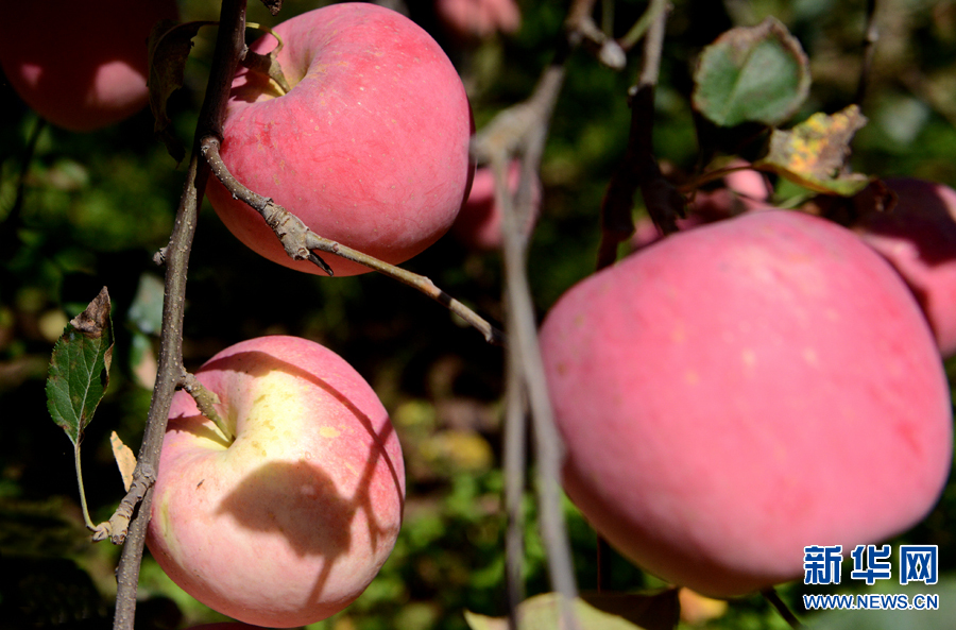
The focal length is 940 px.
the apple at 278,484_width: 78mm.
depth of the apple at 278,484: 290mm.
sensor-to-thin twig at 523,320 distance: 198mm.
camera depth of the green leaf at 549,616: 265mm.
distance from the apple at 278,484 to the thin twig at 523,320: 127mm.
